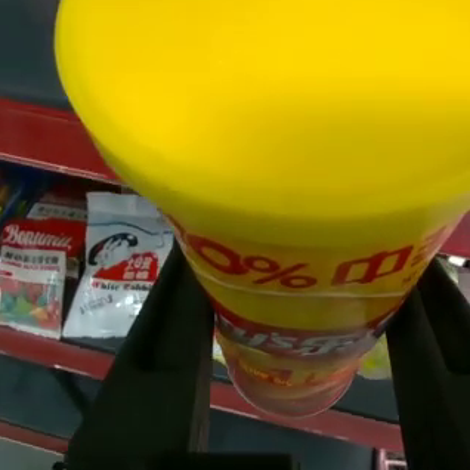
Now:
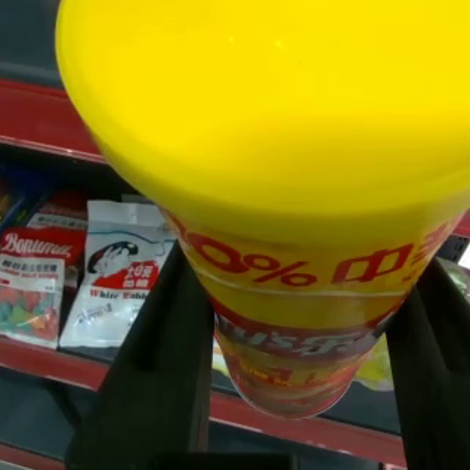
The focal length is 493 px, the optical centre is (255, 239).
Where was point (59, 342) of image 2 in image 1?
[62, 332]
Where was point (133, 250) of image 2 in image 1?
[133, 241]
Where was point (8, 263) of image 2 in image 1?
[10, 255]
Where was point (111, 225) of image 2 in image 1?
[111, 216]
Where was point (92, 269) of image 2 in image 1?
[93, 261]
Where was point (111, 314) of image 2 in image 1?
[112, 305]
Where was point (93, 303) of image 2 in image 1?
[95, 295]
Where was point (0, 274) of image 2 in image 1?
[3, 265]
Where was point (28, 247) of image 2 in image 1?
[30, 239]
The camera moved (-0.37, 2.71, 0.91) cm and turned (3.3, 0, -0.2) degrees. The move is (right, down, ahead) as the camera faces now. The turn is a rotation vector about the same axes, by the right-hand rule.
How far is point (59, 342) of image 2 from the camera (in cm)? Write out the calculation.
Match in image 1: (62, 332)
Lens distortion: small
With the camera's turn undone = (62, 332) rotated by (-3.3, 0, 0.2) degrees = (59, 361)
Parallax in y = 361 - 342 = 19 px
Pixels from centre = 361 - 239 = 122 px
Depth = (focal length × move down - pixels from centre × move ahead) / parallax = (493 × 2.71 - 122 × 0.91) / 19 = (1336.03 - 111.02) / 19 = 1225.01 / 19 = 64.5 cm
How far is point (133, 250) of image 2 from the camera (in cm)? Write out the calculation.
Match in image 1: (133, 241)
Lens distortion: small
With the camera's turn undone = (133, 241) rotated by (-3.3, 0, 0.2) degrees = (133, 269)
Parallax in y = 269 - 250 = 19 px
Pixels from centre = 269 - 239 = 30 px
Depth = (focal length × move down - pixels from centre × move ahead) / parallax = (493 × 2.71 - 30 × 0.91) / 19 = (1336.03 - 27.3) / 19 = 1308.73 / 19 = 68.9 cm
